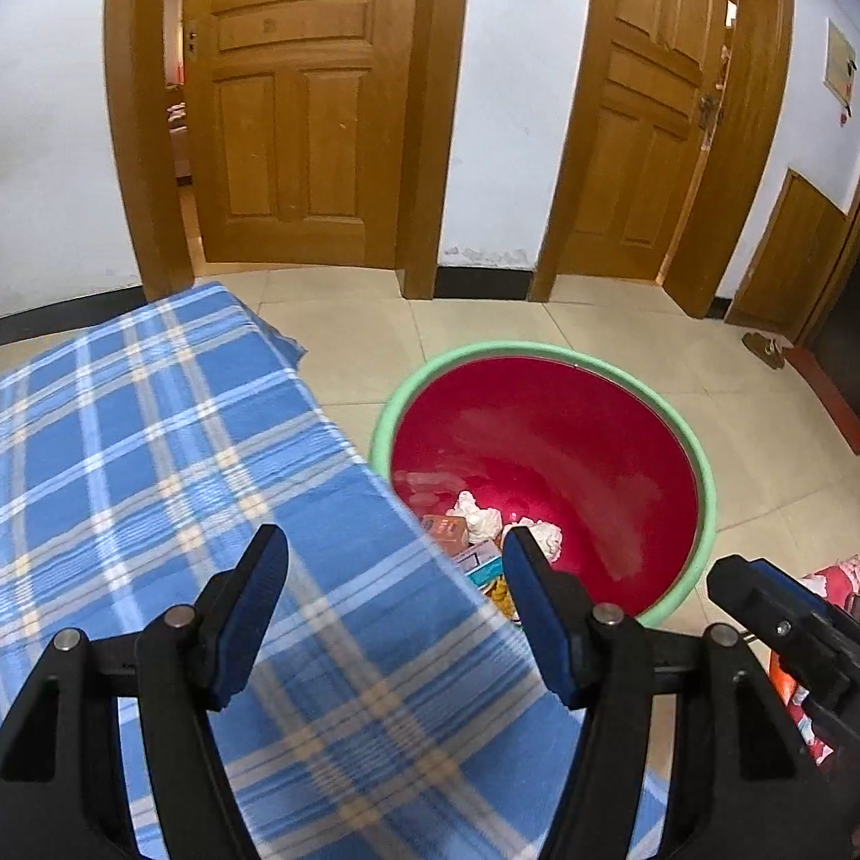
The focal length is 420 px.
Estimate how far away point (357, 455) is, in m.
0.233
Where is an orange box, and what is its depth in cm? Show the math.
Position in the image: (448, 529)
Edge pixels: (434, 514), (467, 549)
Size in the image = √((467 - 434)² + (549 - 514)²) = 48 px
Physical size ≈ 5.2 cm
Depth = focal length × physical size / size in the image = 420 × 5.2 / 48 = 45.5 cm
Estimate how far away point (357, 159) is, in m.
1.189
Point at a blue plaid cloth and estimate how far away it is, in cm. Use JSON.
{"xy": [97, 452], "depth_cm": 21.7}
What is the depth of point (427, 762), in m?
0.129
